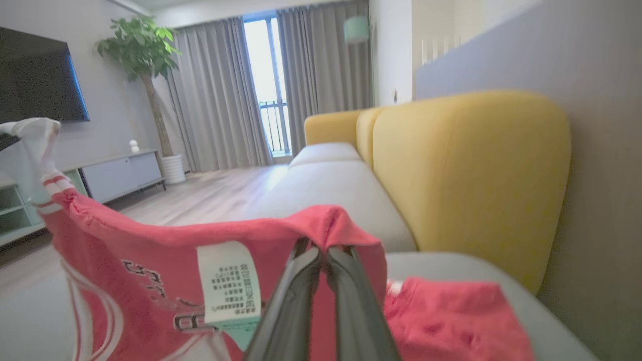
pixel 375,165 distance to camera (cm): 150.6
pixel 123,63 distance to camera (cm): 265.4
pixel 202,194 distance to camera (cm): 257.0
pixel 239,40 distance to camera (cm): 333.0
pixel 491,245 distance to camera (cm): 57.3
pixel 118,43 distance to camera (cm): 252.5
